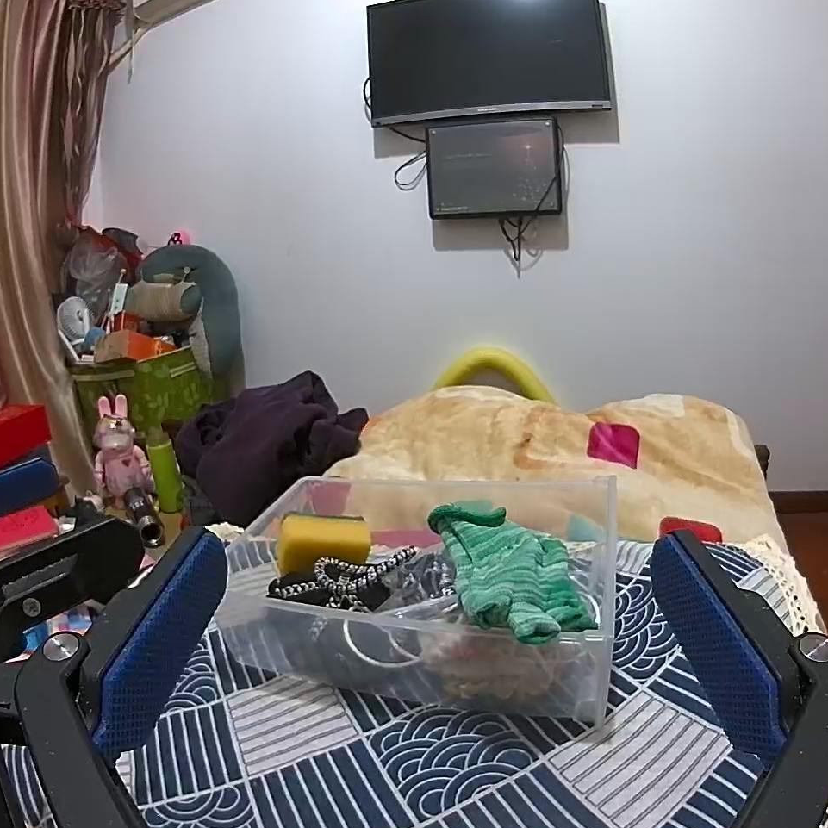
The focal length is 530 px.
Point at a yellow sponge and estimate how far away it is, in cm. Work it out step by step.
Pixel: (304, 537)
Endpoints: (277, 544), (370, 544)
Apparent size = 370 - 277 = 93 px
Real size: about 6.5 cm
Depth = focal length * real size / apparent size = 530 * 6.5 / 93 = 37.0 cm
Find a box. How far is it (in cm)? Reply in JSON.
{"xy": [419, 654], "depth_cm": 25.8}
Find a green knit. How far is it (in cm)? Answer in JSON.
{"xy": [515, 583], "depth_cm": 23.7}
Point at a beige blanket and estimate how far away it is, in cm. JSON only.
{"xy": [697, 459], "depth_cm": 76.6}
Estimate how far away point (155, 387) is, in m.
1.540
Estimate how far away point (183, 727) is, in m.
0.264
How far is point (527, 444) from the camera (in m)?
0.840
